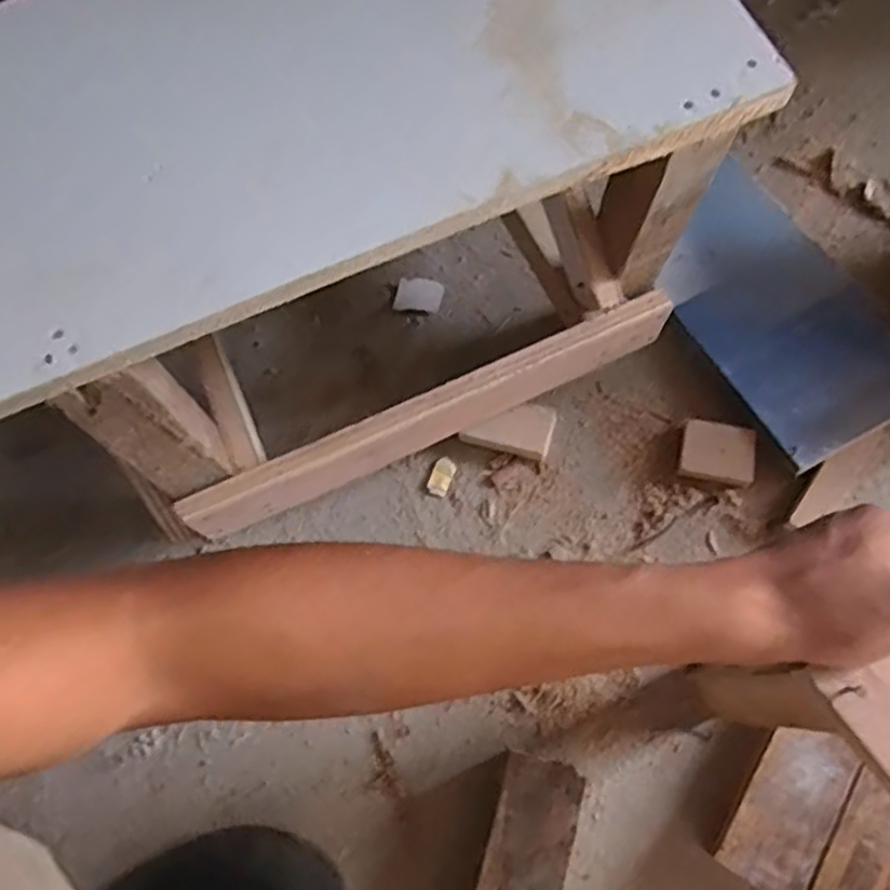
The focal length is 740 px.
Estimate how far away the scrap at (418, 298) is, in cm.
64.4
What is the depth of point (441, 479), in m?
0.585
